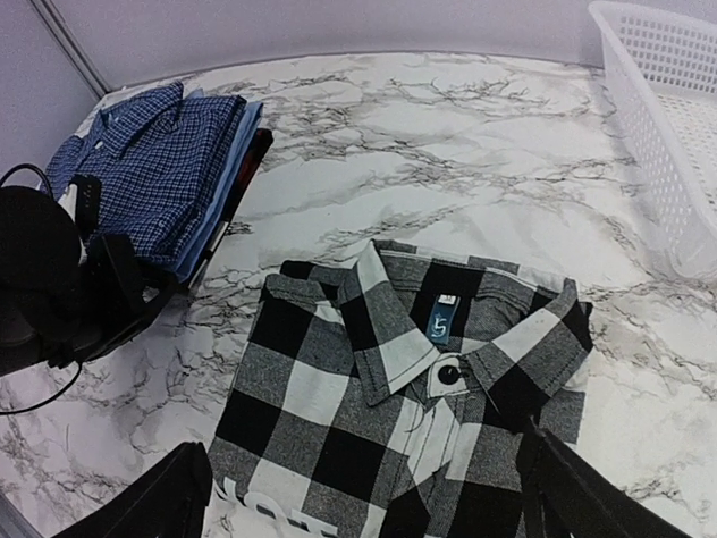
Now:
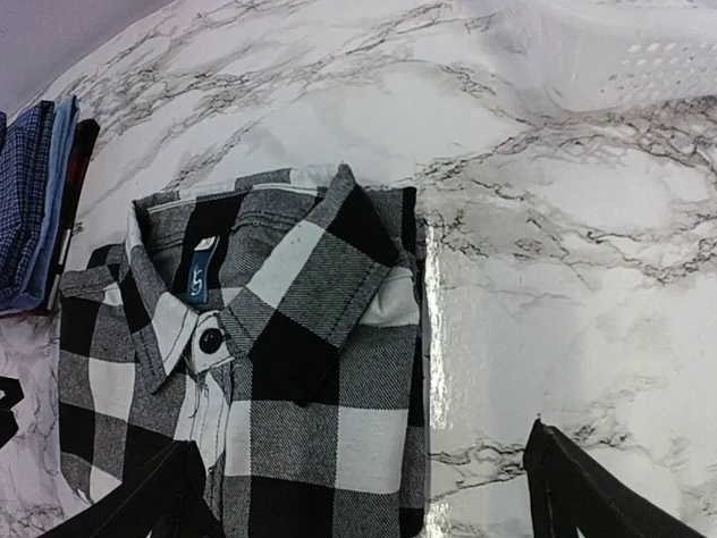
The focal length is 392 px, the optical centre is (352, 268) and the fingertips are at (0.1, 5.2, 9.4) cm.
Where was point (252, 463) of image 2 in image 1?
[467, 471]
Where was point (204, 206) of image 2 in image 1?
[440, 267]
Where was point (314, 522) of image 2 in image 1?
[505, 519]
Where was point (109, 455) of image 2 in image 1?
[290, 452]
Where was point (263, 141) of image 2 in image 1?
[466, 226]
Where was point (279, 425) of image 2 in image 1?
[493, 445]
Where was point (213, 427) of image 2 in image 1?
[442, 441]
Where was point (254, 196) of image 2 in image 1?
[494, 277]
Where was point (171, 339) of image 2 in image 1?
[404, 366]
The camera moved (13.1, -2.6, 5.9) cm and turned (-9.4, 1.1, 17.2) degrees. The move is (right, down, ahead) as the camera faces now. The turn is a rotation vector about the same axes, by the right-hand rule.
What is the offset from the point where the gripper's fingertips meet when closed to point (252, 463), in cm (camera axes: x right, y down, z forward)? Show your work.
Same point in image 1: (467, 471)
Lens distortion: too large to triangulate
Estimated depth: about 15.1 cm
Right of the camera: about -4.3 cm
Down from the camera: about 8.4 cm
Offset = (right, down, depth) - fingertips = (-4.3, 8.4, 15.1) - (0.1, 5.2, 9.4) = (-4.4, 3.2, 5.7) cm
Is that point where the fingertips would close? no
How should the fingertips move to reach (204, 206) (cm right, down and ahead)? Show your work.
Same point in image 1: (440, 267)
Lens distortion: small
With the camera's turn undone = (440, 267) rotated by (9.4, -1.1, -17.2) degrees = (420, 178)
Disparity in x = 420 - 204 = 216 px
Pixels from centre = 420 - 352 = 68 px
Depth = (focal length * move right - pixels from centre * move ahead) / disparity = (392 * 13.1 - 68 * 5.9) / 216 = (5135.2 - 401.2) / 216 = 4734 / 216 = 21.9 cm
Right of the camera: about -8.7 cm
Down from the camera: about -3.7 cm
Offset = (right, down, depth) - fingertips = (-8.7, -3.7, 21.9) - (0.1, 5.2, 9.4) = (-8.8, -8.9, 12.5) cm
Is that point where the fingertips would close? no
